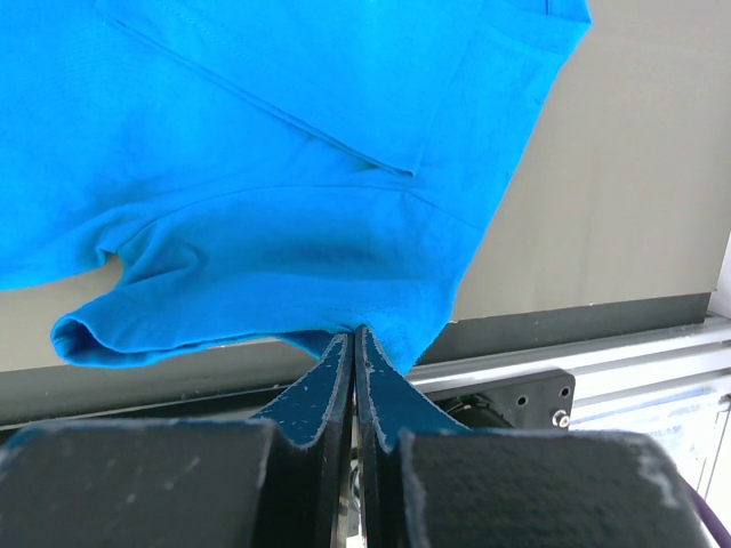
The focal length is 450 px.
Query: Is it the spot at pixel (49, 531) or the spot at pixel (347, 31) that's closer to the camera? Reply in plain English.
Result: Should be the spot at pixel (49, 531).
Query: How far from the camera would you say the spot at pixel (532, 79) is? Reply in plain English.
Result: It's roughly 25.6 cm from the lens.
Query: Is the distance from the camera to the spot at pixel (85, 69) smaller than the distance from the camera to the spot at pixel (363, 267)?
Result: Yes
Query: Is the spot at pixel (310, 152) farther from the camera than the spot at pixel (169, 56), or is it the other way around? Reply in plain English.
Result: The spot at pixel (310, 152).
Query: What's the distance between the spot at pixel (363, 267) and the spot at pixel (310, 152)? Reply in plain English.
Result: About 6.6 cm, straight-line.
